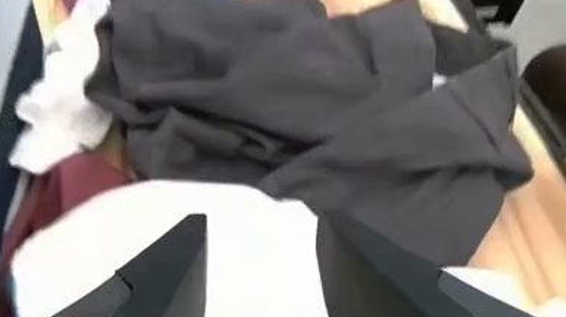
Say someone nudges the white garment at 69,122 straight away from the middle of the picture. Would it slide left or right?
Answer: left
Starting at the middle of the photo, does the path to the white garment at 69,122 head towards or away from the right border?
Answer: away from
